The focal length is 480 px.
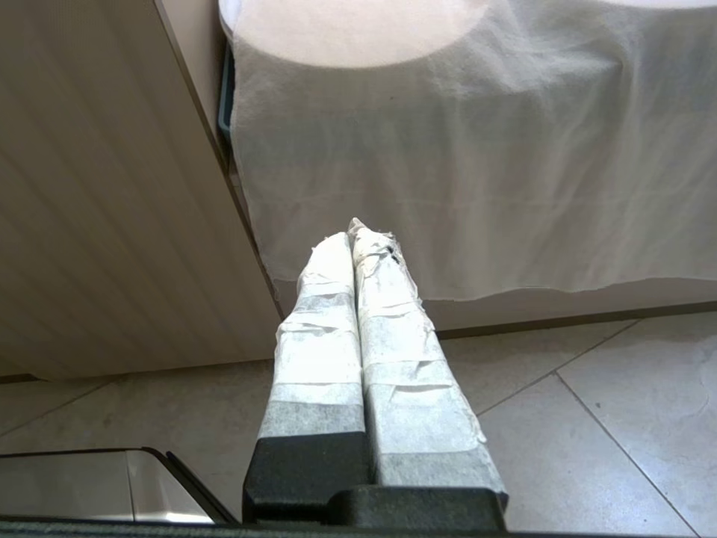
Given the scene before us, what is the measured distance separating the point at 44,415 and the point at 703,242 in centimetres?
94.9

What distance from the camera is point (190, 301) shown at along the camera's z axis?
1.842 feet

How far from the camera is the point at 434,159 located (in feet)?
1.38

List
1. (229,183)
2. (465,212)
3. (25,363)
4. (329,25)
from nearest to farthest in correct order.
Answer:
(329,25) → (229,183) → (465,212) → (25,363)

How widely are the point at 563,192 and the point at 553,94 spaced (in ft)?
0.35

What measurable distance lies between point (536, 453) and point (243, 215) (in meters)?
0.51

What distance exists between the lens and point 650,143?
17.49 inches

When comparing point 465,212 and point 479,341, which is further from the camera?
point 479,341

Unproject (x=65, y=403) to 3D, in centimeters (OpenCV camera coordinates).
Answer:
(-48.4, 22.2, 73.7)

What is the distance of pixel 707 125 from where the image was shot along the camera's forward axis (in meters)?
0.44

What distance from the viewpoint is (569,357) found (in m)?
0.73

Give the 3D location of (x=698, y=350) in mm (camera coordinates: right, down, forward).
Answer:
(490, 119, 735)

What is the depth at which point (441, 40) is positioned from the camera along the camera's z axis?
0.38 m

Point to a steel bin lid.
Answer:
(57, 486)

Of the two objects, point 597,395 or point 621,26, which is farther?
point 597,395

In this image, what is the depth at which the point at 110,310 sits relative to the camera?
1.840 feet

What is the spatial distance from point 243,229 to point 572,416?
526 millimetres

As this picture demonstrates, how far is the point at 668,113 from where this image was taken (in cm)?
42.7
